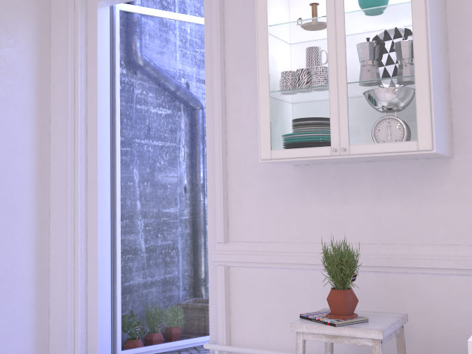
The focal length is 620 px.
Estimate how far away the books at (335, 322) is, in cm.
268.2
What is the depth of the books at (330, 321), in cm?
268.1
